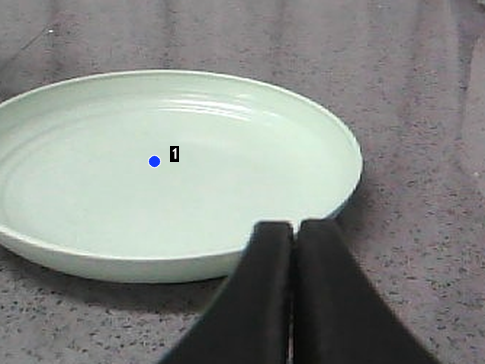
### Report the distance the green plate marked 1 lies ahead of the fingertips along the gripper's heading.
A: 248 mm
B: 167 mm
A

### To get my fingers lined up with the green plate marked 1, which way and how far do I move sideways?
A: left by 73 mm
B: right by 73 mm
A

